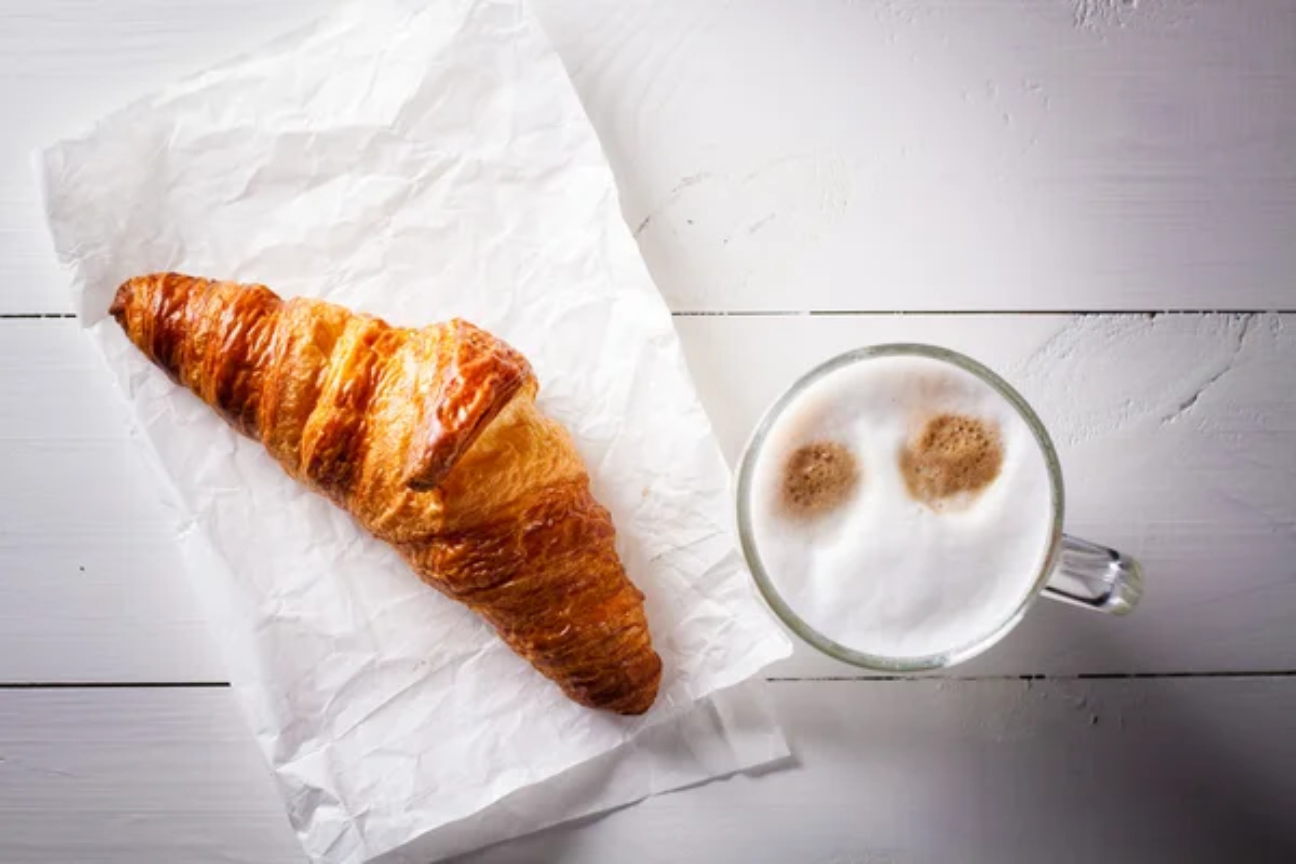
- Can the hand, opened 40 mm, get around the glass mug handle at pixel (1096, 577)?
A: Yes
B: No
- A
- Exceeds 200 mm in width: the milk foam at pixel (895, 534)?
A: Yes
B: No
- B
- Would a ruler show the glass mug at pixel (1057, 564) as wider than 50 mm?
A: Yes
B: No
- A
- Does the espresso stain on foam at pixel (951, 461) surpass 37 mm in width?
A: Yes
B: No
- B
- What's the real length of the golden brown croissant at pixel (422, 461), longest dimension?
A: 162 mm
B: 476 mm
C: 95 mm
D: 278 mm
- A
